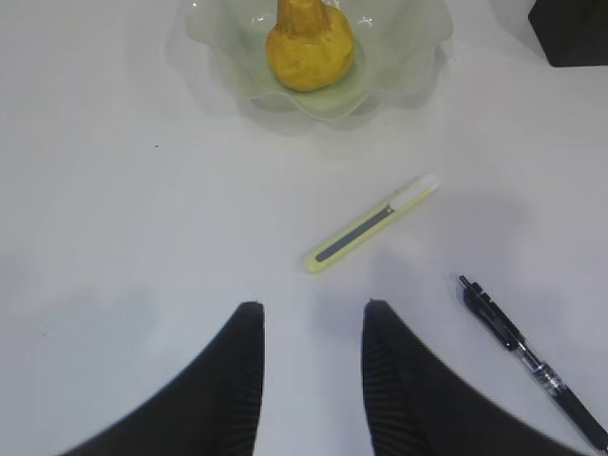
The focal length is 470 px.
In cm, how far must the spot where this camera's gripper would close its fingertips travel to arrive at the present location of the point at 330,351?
20.3

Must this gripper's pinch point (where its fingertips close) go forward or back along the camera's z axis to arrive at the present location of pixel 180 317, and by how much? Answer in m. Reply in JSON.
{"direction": "forward", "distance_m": 0.200}

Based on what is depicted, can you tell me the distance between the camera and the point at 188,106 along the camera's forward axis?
1.332ft

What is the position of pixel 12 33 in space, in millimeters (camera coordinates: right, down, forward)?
(-271, -166, 437)

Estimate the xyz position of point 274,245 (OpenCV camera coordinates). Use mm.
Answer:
(-23, 24, 348)

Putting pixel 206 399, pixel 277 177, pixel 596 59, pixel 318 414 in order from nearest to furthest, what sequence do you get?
1. pixel 206 399
2. pixel 318 414
3. pixel 277 177
4. pixel 596 59

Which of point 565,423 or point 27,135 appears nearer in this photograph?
point 565,423

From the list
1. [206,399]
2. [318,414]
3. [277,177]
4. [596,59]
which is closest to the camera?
[206,399]

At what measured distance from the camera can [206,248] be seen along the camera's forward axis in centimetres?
34.5

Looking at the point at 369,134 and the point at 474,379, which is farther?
the point at 369,134

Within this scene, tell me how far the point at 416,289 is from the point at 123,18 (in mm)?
369

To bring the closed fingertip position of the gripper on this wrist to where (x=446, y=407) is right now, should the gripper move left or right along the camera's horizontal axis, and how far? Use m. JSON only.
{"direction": "right", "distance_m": 0.020}

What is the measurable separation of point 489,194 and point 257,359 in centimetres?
31.9

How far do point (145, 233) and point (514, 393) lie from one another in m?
0.278

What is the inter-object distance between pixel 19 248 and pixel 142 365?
0.420 ft

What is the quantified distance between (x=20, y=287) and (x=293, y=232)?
0.193 m

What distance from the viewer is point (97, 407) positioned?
0.959 feet

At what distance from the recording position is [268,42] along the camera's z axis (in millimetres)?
387

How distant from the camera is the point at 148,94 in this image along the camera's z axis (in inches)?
16.15

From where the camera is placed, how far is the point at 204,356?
9.0 centimetres

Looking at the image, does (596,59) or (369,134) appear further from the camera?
(596,59)

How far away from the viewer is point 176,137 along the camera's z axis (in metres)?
0.390

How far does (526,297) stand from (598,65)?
0.853 feet

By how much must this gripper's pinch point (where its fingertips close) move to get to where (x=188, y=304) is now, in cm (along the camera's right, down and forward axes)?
(-8.3, 3.2, 20.4)

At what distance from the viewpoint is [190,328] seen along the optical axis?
317 mm

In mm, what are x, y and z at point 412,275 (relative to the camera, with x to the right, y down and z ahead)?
(79, 45, 342)

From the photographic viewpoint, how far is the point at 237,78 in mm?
375
